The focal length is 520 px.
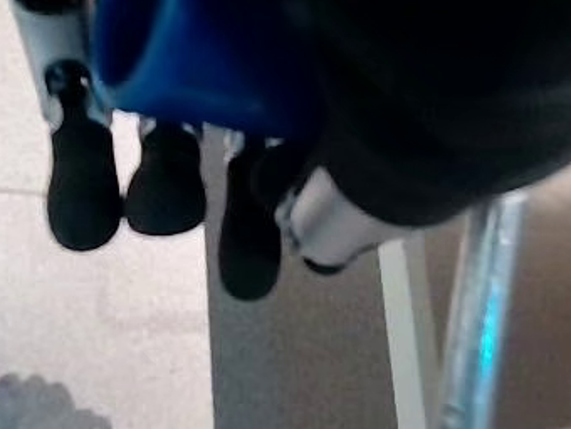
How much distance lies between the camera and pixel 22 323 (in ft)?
1.445

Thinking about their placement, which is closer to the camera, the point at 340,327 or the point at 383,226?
the point at 383,226

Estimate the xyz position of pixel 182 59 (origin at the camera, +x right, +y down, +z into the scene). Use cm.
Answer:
(-1.6, -2.3, 8.4)

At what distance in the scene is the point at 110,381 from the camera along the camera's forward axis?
1.542 feet

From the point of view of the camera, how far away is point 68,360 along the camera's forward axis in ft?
1.487

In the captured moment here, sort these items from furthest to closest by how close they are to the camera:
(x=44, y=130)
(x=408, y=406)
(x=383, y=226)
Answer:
1. (x=44, y=130)
2. (x=408, y=406)
3. (x=383, y=226)

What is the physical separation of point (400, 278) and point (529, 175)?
43.3 centimetres

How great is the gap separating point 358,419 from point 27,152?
483mm

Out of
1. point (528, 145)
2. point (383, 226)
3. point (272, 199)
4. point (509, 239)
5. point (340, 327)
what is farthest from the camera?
point (340, 327)

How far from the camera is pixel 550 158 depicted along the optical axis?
73mm

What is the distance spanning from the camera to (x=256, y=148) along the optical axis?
13.6 centimetres

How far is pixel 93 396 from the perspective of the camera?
1.498 feet

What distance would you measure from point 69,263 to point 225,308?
0.575 ft

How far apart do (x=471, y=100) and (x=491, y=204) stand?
4.72 inches

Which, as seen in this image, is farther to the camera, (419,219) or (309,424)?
(309,424)

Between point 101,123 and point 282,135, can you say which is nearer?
point 282,135

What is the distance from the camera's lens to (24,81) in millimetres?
507

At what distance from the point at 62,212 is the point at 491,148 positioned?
0.091m

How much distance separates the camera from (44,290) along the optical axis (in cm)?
46.1

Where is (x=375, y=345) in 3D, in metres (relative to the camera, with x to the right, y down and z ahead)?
(0.119, 0.174, 0.694)

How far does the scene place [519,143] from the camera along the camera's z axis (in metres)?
0.069

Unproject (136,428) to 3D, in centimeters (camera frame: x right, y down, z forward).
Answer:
(-14.3, 20.4, 47.1)

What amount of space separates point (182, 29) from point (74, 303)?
44.6 centimetres
